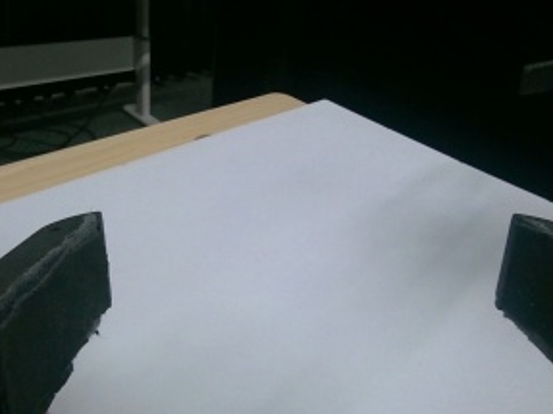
distance the surface at <207, 6> to the surface at <253, 366> ... 257.3cm
distance between the surface at <434, 226> and the surface at <52, 324> ... 46.0cm
Distance (the surface at <534, 326>, the bare tabletop at <305, 251>) ... 32.3cm
